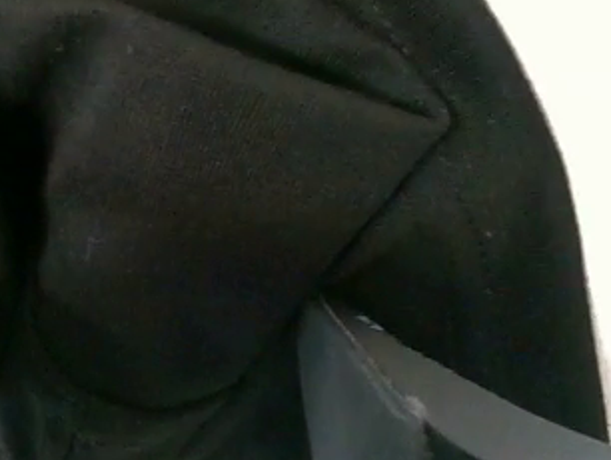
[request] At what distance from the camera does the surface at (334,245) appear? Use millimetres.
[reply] approx. 121 mm
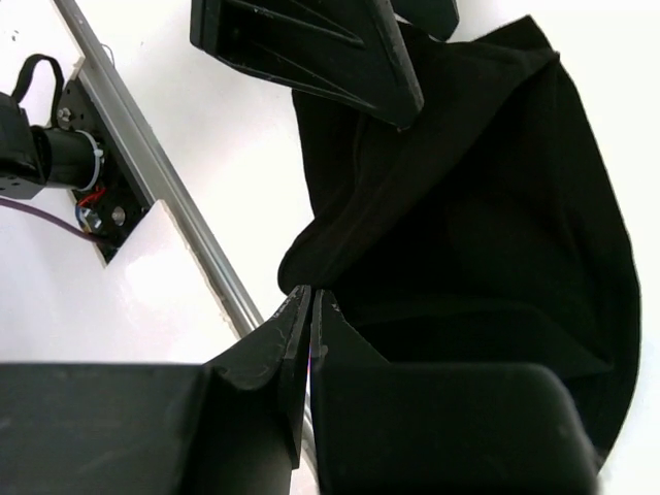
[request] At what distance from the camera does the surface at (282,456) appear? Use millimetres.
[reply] approx. 77 mm
